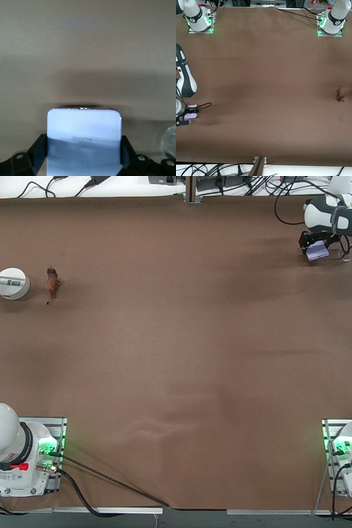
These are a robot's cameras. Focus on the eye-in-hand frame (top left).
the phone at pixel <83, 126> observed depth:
5 in.
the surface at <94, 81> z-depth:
6 in.
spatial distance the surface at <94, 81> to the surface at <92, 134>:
2 in.
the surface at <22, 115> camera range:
7 in.
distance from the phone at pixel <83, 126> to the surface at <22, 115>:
3 in.
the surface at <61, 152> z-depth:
5 in.
